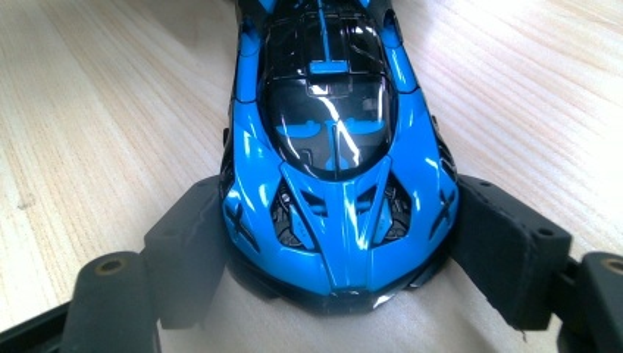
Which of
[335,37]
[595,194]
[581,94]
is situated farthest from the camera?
[581,94]

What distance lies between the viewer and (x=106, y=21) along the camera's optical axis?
166mm

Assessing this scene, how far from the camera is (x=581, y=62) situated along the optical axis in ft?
0.480

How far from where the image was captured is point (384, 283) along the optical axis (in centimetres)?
8.3

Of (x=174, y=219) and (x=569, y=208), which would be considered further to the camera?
(x=569, y=208)

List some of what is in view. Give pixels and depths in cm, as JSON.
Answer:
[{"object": "car", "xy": [331, 147], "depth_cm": 8.1}]

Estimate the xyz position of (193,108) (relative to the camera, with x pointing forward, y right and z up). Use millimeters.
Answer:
(134, -50, 29)

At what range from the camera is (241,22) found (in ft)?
0.344

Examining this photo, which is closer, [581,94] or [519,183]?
[519,183]

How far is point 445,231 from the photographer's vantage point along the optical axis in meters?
0.077

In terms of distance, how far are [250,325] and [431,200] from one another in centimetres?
6.2

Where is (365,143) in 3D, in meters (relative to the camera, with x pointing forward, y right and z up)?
(0.083, 0.014, 0.009)

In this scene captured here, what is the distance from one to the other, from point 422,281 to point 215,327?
0.204 ft

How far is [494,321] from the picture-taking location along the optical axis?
93mm

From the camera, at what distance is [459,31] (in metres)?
0.159

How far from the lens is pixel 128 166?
4.72 inches

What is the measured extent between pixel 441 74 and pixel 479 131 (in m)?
0.034

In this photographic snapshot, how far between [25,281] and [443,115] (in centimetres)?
15.8
